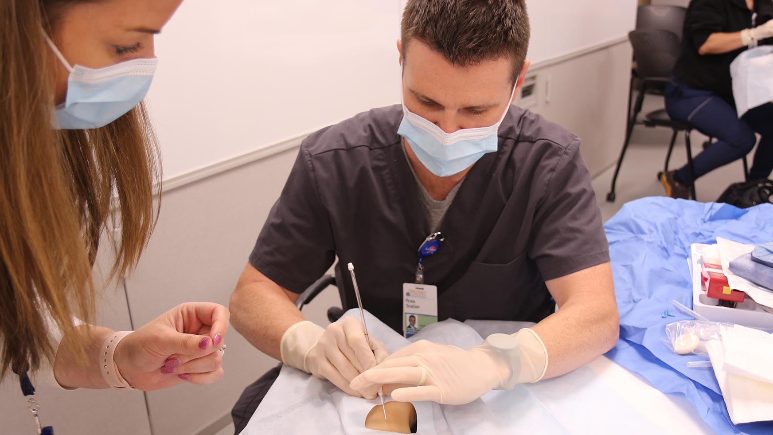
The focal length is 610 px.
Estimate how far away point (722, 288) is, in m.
1.173
